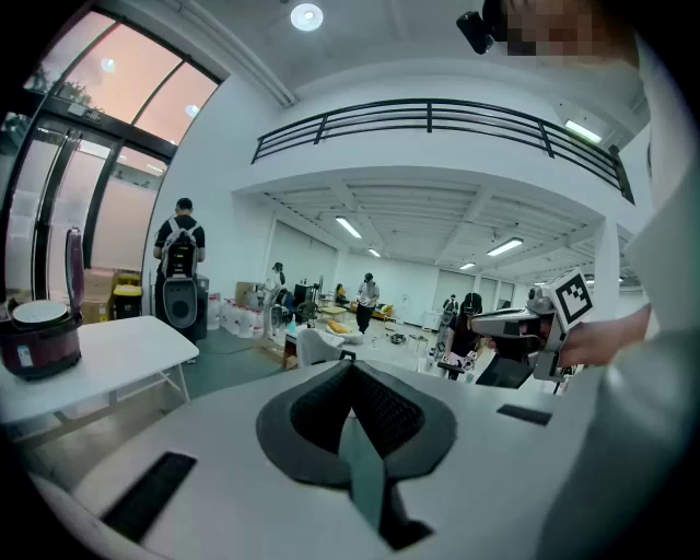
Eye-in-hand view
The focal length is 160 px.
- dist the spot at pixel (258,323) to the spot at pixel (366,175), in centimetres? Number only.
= 283.4
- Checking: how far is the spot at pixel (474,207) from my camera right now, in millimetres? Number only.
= 1861
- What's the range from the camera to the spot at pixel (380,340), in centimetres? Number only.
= 424.4
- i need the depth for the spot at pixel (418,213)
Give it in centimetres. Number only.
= 280.3
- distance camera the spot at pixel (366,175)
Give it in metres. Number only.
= 1.661
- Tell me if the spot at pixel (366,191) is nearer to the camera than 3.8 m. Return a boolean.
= true
